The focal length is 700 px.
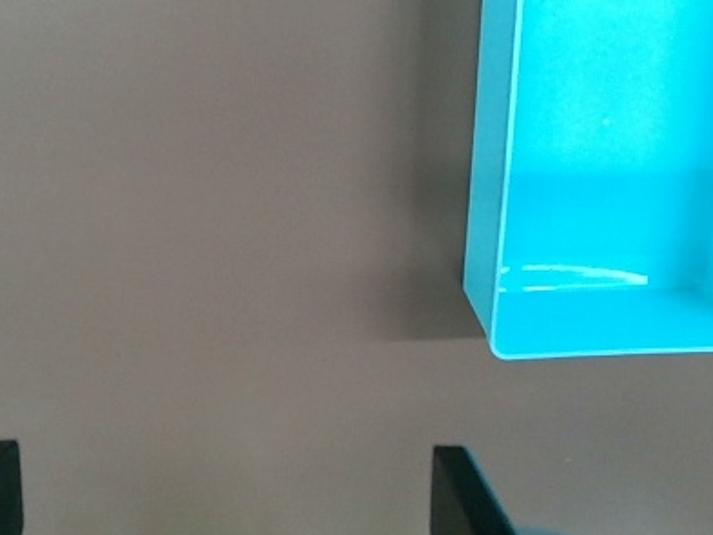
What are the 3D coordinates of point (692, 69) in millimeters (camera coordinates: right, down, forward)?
(265, -158, 574)

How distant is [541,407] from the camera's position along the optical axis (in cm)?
65.9

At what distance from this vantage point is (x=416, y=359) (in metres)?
0.63

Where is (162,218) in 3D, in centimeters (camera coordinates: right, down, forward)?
(-15.5, -3.9, 54.7)

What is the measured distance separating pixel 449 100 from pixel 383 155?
0.216 ft

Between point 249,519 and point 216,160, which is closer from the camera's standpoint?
point 216,160

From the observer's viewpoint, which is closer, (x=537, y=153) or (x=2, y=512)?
(x=2, y=512)

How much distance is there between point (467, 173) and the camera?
0.57 metres

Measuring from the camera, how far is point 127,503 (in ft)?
2.10

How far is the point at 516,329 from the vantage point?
21.70 inches

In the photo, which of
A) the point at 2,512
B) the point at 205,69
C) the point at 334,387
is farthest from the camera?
the point at 334,387

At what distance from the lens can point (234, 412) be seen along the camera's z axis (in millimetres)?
621

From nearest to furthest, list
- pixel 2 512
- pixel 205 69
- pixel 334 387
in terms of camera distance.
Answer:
pixel 2 512, pixel 205 69, pixel 334 387

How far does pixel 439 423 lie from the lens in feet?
2.14

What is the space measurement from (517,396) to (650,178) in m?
0.22

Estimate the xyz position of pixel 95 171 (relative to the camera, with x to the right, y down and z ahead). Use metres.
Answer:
(-0.203, -0.075, 0.525)

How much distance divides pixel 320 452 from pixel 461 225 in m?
0.24

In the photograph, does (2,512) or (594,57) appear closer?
(2,512)

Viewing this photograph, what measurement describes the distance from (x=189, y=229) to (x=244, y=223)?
44mm

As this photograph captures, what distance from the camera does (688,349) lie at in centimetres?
54.4

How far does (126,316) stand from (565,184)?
1.238 ft

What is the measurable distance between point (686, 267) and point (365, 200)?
283mm

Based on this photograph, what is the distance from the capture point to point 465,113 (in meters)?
0.56
